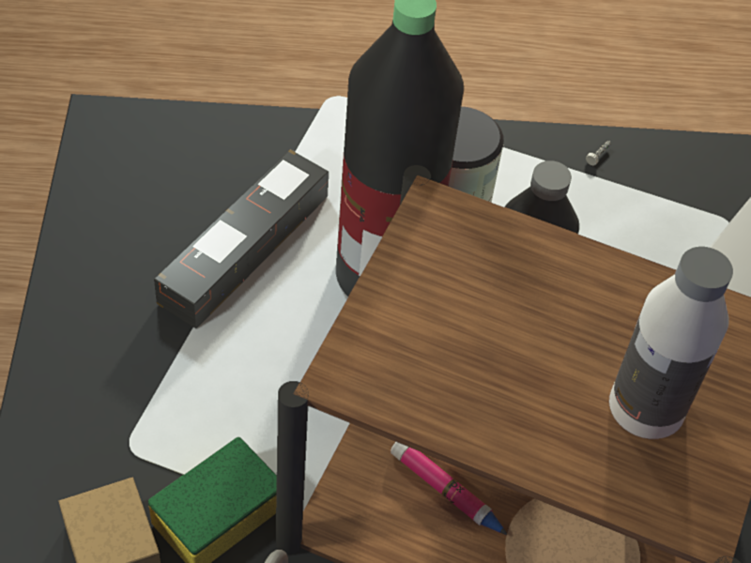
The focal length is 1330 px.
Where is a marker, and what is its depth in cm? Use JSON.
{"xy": [447, 486], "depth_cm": 103.5}
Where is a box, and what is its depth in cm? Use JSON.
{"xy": [241, 238], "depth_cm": 115.3}
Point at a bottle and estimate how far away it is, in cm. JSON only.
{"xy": [673, 345], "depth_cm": 77.1}
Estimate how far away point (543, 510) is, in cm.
103.9
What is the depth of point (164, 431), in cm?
107.4
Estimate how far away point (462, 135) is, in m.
1.14
